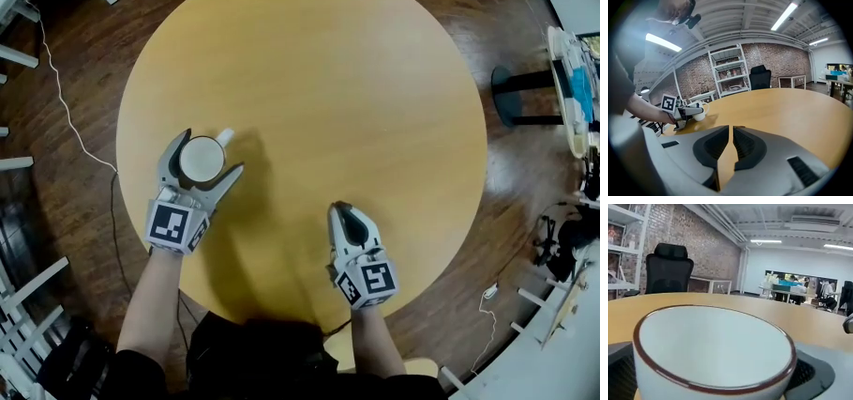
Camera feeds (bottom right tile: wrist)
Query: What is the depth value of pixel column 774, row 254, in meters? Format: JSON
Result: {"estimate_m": 4.95}
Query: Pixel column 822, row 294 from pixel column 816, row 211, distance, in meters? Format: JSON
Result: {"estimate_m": 3.09}
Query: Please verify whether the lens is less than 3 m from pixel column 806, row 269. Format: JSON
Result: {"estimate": false}
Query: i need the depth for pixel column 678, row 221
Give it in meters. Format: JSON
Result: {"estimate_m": 2.06}
